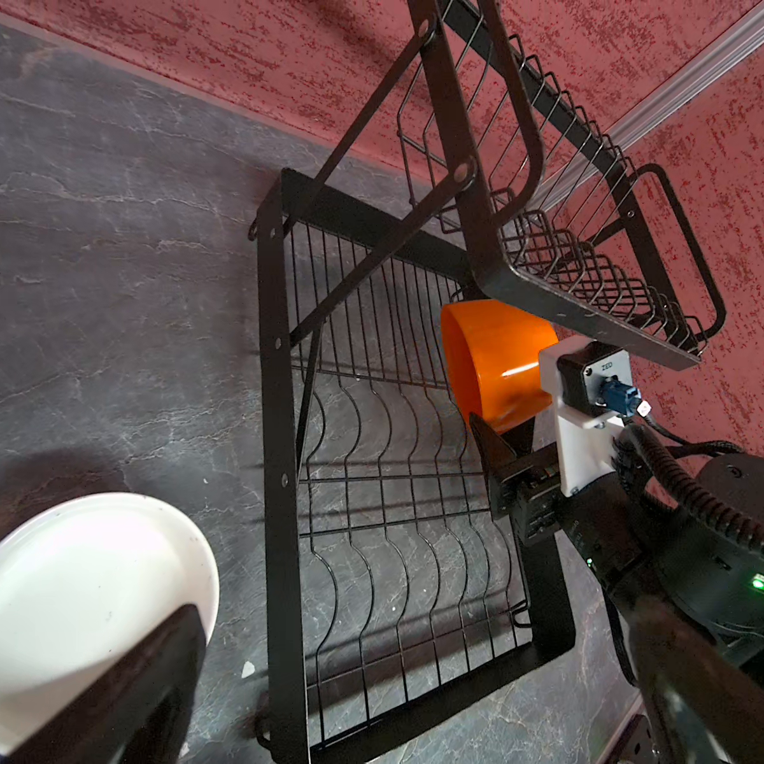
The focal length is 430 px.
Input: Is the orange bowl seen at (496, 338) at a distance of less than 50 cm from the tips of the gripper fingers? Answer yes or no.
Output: Yes.
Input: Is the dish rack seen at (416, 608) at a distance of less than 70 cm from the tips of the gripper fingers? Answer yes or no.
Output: Yes.
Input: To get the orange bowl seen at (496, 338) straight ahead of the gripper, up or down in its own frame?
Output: Down.
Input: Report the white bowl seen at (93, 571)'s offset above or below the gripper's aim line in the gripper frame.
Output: 11.8 cm down.
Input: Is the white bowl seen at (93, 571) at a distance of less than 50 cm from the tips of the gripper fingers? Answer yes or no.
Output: Yes.
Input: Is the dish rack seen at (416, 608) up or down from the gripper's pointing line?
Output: Down.
